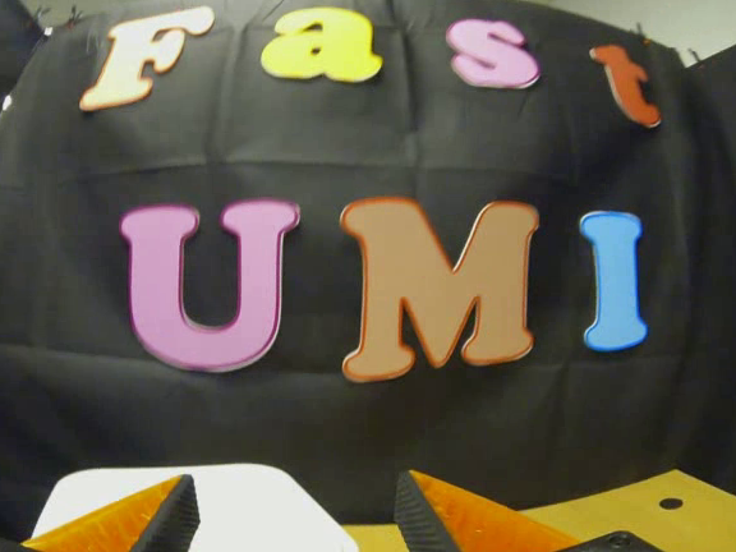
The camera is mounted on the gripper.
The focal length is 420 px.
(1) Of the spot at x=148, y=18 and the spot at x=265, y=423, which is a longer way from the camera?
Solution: The spot at x=148, y=18.
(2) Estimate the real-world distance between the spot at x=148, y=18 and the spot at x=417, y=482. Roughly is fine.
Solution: 1065 millimeters.
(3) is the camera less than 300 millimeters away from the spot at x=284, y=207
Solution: Nope.
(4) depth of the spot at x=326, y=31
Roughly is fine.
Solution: 656 millimeters.
